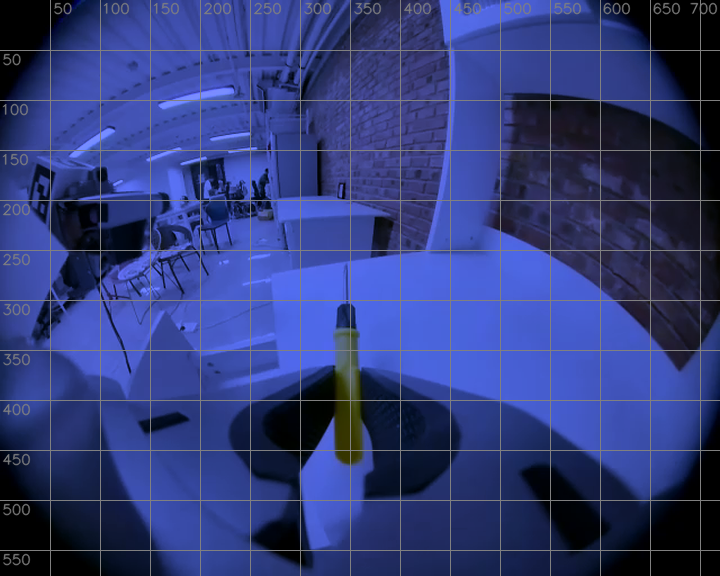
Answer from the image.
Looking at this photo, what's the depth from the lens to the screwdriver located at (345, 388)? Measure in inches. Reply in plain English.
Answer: I'd estimate 4.2 in.
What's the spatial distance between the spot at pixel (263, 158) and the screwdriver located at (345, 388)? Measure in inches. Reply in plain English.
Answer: Roughly 224.7 in.
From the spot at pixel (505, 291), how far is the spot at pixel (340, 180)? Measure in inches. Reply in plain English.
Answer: I'd say 64.5 in.
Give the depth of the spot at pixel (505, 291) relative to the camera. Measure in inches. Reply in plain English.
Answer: About 11.5 in.
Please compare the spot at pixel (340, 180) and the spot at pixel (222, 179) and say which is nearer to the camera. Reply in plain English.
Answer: That's the spot at pixel (340, 180).
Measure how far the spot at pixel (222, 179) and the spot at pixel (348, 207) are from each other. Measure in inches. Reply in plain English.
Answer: 199.9 in
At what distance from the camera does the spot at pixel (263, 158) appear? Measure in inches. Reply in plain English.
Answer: Approximately 145.7 in.
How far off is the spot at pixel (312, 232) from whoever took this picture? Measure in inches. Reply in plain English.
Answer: I'd estimate 32.3 in.
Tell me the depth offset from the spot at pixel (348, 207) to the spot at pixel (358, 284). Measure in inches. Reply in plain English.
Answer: Roughly -31.1 in.
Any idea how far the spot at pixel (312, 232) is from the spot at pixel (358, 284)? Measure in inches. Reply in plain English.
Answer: Straight line: 25.4 in.
